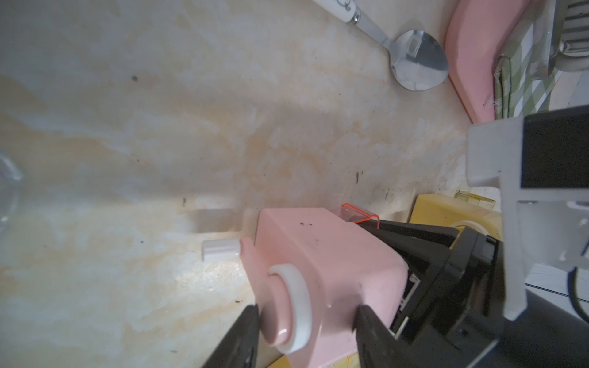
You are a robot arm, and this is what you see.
(1) Depth reading at pixel [151, 89]?
1) 5.7 cm
2) 9.0 cm
Solution: 2) 9.0 cm
(2) Quick one: depth of pixel [445, 32]?
1) 17.9 cm
2) 35.3 cm
Solution: 1) 17.9 cm
(3) Depth reading at pixel [343, 147]?
1) 15.9 cm
2) 39.8 cm
3) 25.1 cm
Solution: 1) 15.9 cm
(4) From where this photo was taken, how far away is pixel [156, 110]?
1) 15.9 cm
2) 9.3 cm
3) 27.3 cm
4) 46.8 cm
Solution: 2) 9.3 cm
(5) Please give distance of pixel [115, 281] from pixel [151, 89].
1) 3.0 cm
2) 9.2 cm
3) 5.3 cm
Solution: 2) 9.2 cm
(6) Let me know the depth of pixel [115, 281].
1) 10.6 cm
2) 4.9 cm
3) 2.2 cm
Solution: 1) 10.6 cm
